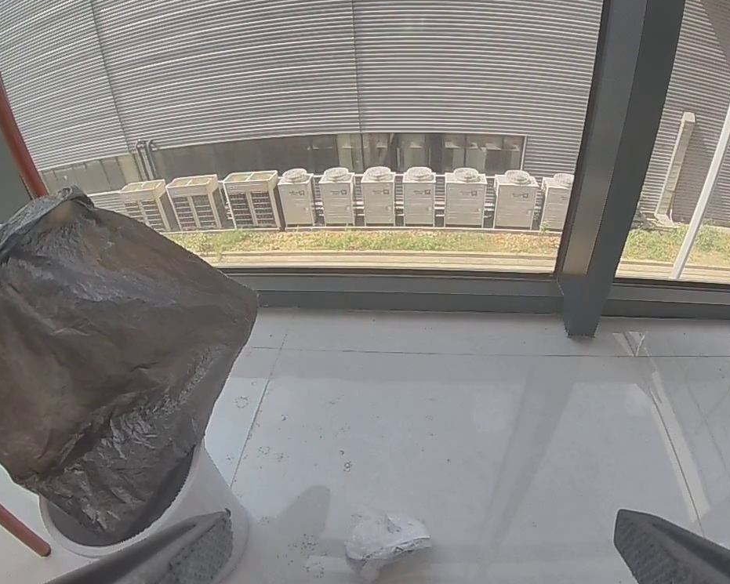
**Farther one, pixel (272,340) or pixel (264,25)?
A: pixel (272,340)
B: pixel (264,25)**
A

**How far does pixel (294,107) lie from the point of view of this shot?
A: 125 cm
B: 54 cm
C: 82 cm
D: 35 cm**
C

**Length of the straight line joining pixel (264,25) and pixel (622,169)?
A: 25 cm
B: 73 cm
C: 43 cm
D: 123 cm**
B

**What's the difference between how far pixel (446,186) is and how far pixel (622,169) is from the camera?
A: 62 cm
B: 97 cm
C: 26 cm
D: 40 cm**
C

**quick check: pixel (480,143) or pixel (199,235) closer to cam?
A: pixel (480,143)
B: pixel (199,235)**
A

